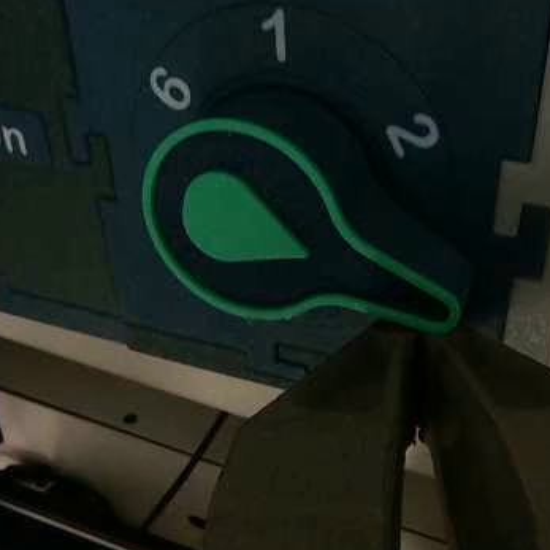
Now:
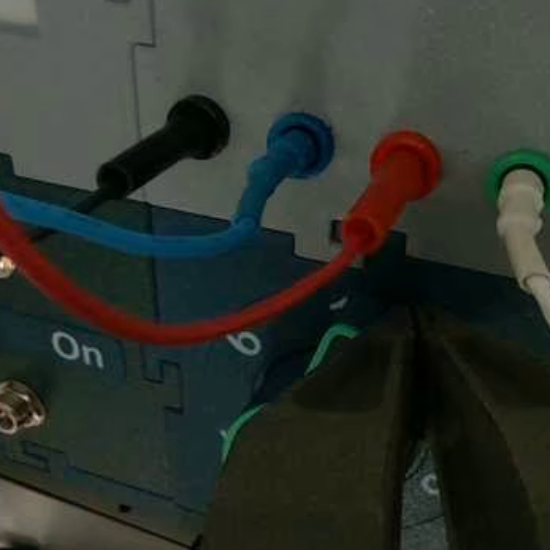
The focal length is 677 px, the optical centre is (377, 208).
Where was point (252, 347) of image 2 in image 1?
[182, 99]
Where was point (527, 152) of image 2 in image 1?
out of view
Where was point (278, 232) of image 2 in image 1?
out of view
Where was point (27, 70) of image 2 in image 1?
out of view
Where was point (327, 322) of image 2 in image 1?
[260, 49]
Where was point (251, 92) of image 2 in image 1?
out of view
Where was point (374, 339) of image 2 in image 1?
on the gripper
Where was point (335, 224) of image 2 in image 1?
out of view
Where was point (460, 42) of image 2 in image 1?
out of view
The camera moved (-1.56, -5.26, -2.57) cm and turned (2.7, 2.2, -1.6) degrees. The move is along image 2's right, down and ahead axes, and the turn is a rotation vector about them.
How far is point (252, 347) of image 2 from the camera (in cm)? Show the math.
In image 1: (182, 99)
Lens distortion: small
Corrected for the turn = (182, 99) rotated by (-2.7, -2.2, 1.6) degrees = (158, 125)
Parallax in y = 125 - 347 = -222 px
Pixels from centre = 125 - 208 = -83 px
Depth = (focal length · move down - pixels from centre · move ahead) / parallax = (677 · (-5.26) - (-83) · (-2.57)) / (-222) = (-3561.02 - 213.31) / (-222) = -3774.33 / (-222) = 17.0 cm
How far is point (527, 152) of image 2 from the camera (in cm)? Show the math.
In image 1: out of view, so can't triangulate
Depth by eye ≈ 12.7 cm
